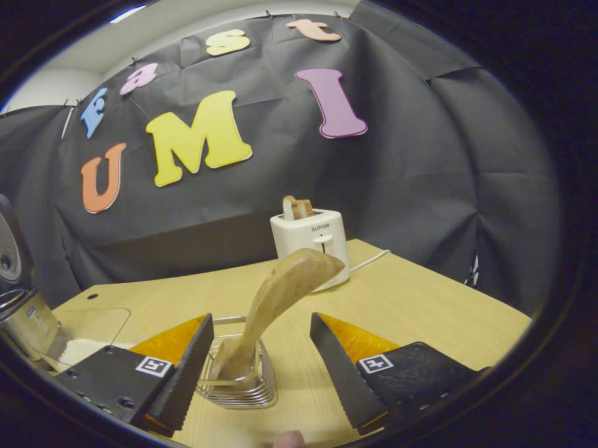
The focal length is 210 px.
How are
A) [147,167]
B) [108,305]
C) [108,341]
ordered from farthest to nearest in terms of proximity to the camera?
[147,167], [108,305], [108,341]

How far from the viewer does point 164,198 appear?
0.565 meters

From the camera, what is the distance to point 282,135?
1.788 ft

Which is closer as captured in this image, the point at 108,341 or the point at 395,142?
the point at 108,341

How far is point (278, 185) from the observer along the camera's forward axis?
0.575m

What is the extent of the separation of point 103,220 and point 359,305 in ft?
3.090

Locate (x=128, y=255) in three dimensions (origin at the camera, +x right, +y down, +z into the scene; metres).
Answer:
(-0.648, 0.124, 0.577)

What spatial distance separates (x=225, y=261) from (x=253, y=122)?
20.13 inches

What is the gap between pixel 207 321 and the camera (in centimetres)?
11.9

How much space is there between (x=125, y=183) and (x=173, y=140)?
0.271m

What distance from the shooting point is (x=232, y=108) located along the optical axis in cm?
53.5

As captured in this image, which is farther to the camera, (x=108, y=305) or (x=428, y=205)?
(x=428, y=205)

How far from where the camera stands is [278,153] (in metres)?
0.553

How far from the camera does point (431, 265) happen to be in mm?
610

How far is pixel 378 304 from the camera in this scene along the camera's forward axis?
30.8 cm

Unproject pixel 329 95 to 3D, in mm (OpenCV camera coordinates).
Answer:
(121, -460, 525)

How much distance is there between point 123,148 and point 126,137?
59 mm
